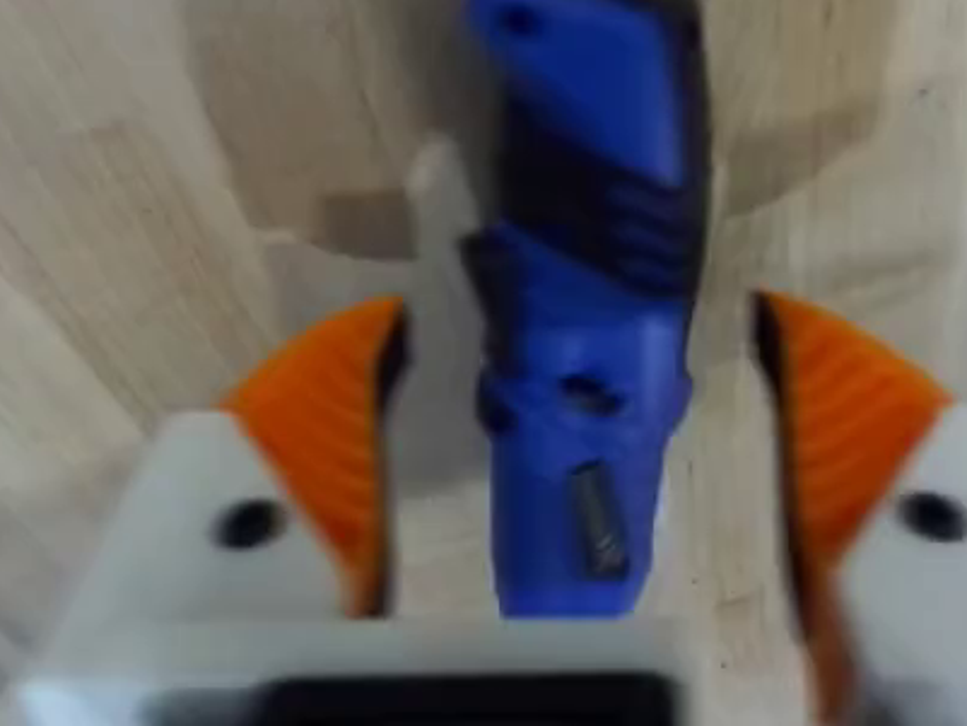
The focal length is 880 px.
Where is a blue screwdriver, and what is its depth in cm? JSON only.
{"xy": [582, 75], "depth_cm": 17.6}
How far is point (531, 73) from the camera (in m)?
0.178
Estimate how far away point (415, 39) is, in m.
0.188
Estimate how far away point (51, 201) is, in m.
0.198
